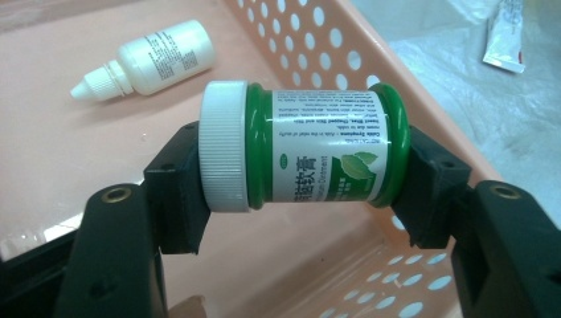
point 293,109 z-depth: 7.4 centimeters
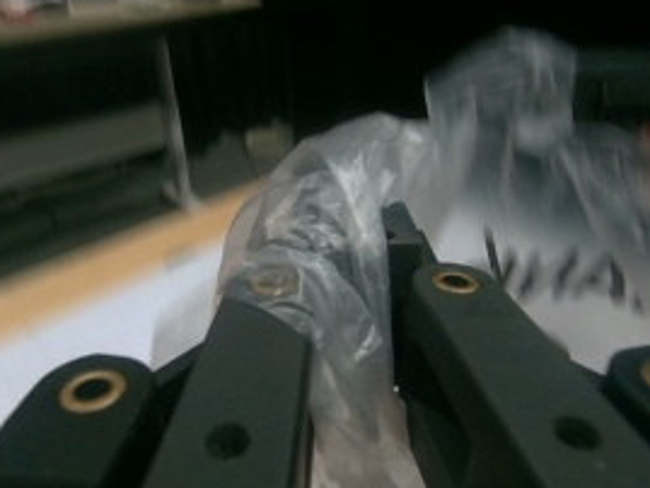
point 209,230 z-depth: 52.0 centimeters
